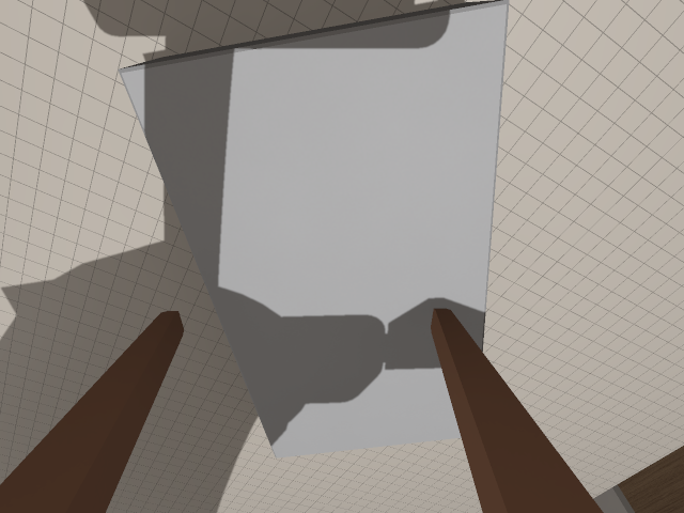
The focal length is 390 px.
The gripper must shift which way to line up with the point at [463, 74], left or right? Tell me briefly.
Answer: Pretty sure it's right.
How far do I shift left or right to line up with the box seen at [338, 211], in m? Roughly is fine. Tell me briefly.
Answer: 0.01 m right, approximately.
